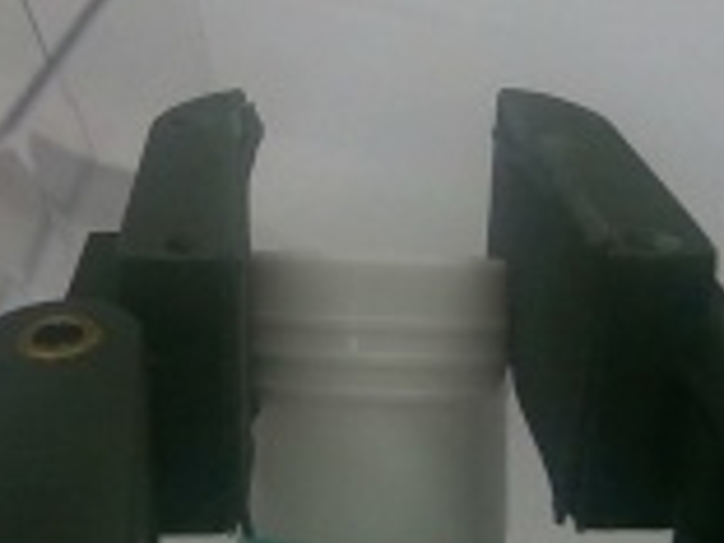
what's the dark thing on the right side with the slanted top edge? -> it looks like one of the gripper's fingers.
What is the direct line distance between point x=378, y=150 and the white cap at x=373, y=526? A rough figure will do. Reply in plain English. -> The vector from point x=378, y=150 to the white cap at x=373, y=526 has a length of 16 cm.
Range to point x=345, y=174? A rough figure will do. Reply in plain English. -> The distance from the camera to point x=345, y=174 is 23 cm.
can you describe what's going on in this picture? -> two dark gripper fingers are positioned on either side of a pale, whitish container with ridges around its upper part. the background is a blurry light grey surface, with some darker lines in the upper left. the whole image is soft and low in detail.
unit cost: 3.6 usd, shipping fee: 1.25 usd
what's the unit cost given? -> the unit cost is 3.6 usd.
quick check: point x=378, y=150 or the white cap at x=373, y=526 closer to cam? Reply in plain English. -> Of point x=378, y=150 and the white cap at x=373, y=526, the one in front from the camera's view is the white cap at x=373, y=526.
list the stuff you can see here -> there are two dark gripper fingers, a whitish ridged container, a dark rounded part with a brass-coloured ring, and a light grey background.
